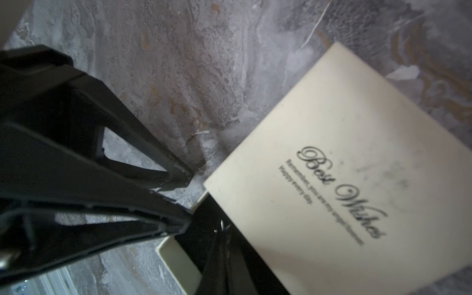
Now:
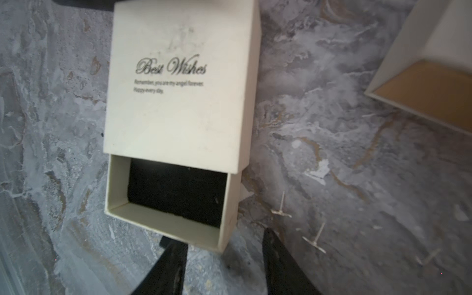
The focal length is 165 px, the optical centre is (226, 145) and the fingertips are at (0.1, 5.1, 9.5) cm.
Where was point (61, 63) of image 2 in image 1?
[112, 77]
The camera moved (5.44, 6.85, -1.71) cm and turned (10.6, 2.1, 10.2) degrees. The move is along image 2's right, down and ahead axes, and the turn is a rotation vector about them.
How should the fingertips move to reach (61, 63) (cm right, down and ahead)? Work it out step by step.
Match in image 1: (112, 77)
Lens distortion: small
Without the rotation = (112, 77) rotated by (-10.6, -2.1, -10.2) degrees = (101, 130)
Disparity in y = 130 - 63 = 67 px
Pixels from centre = 130 - 145 = -15 px
Depth = (focal length * move down - pixels from centre * move ahead) / disparity = (165 * 6.85 - (-15) * (-1.71)) / 67 = (1130.25 - 25.65) / 67 = 1104.6 / 67 = 16.5 cm
Right of the camera: about -16.5 cm
Down from the camera: about -7.7 cm
From the fingertips = (right, down, depth) - fingertips = (-16.5, -7.7, 16.5) - (0.1, 5.1, 9.5) = (-16.6, -12.8, 7.0) cm
Between the fingers? no
